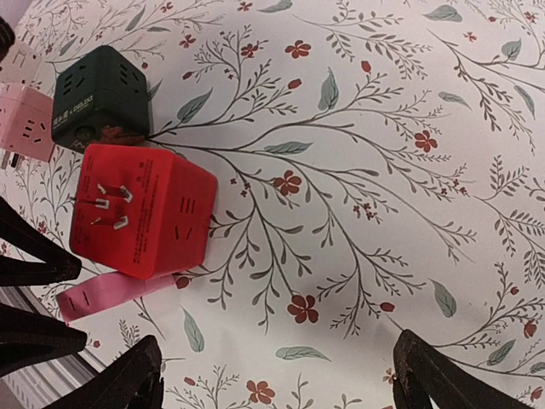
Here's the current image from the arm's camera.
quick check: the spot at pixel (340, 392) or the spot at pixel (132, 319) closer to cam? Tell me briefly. Looks like the spot at pixel (340, 392).
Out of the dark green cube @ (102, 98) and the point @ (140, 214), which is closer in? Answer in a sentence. The point @ (140, 214) is nearer the lens.
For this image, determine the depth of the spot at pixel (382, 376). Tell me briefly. About 14.3 centimeters.
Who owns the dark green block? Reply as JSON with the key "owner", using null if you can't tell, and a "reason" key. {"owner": null, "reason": "I can't tell from a photo who owns it."}
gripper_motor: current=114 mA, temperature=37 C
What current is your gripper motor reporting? My gripper motor is reporting a current of 114 mA.
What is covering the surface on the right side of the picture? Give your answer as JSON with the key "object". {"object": "white cloth or covering with a floral and leaf pattern"}
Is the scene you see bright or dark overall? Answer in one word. Bright
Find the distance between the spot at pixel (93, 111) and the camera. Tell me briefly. Estimated at 14.5 centimeters.
